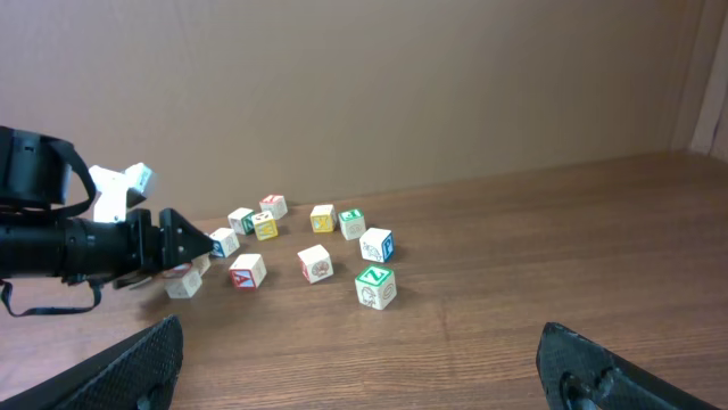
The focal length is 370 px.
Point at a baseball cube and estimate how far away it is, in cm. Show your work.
Location: (375, 279)
Edges: (375, 267), (375, 308)
Size in the image = 308 - 267 = 41 px
Real size ~ 4.1 cm
Distance from the camera = focal length * real size / size in the image = 370 * 4.1 / 41 = 37.0 cm
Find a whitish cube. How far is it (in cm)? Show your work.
Location: (248, 271)
Edges: (230, 272), (266, 272)
Size in the image = 266 - 230 = 36 px
Real size ~ 4.2 cm
Distance from the camera = focal length * real size / size in the image = 370 * 4.2 / 36 = 43.2 cm
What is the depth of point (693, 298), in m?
0.326
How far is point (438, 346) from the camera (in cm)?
32.1
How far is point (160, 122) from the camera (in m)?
0.580
